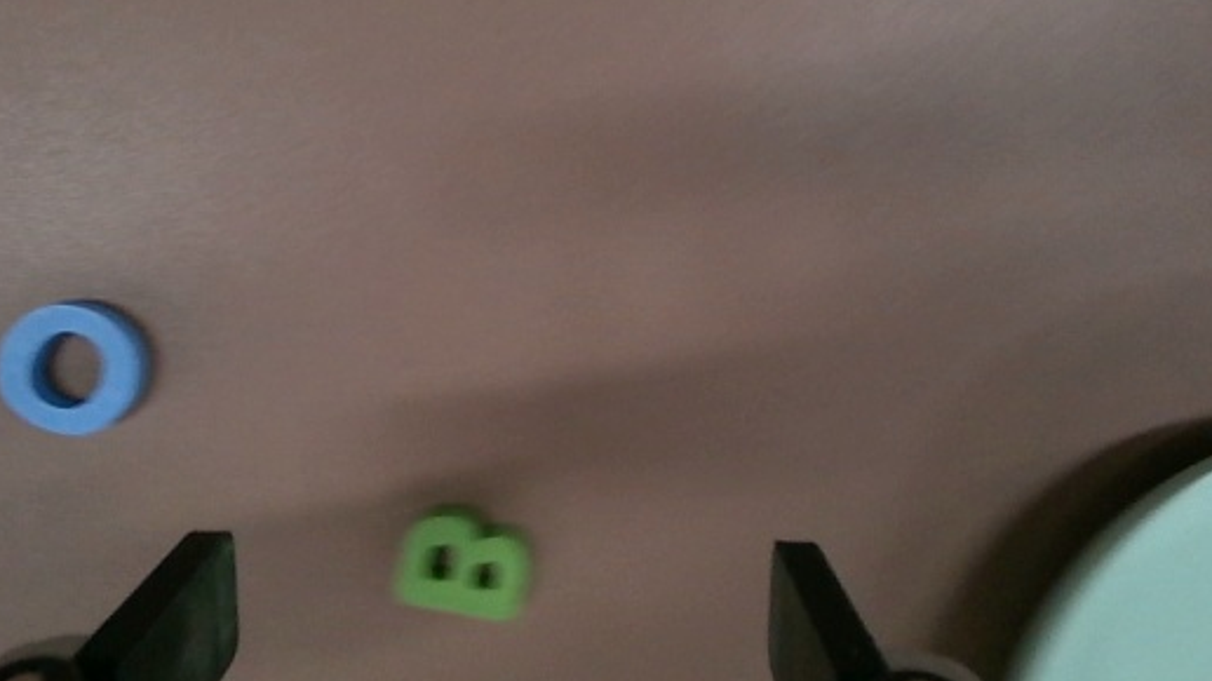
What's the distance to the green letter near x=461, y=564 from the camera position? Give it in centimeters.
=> 23.7
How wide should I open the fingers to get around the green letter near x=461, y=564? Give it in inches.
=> 0.9
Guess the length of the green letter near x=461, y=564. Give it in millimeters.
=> 34
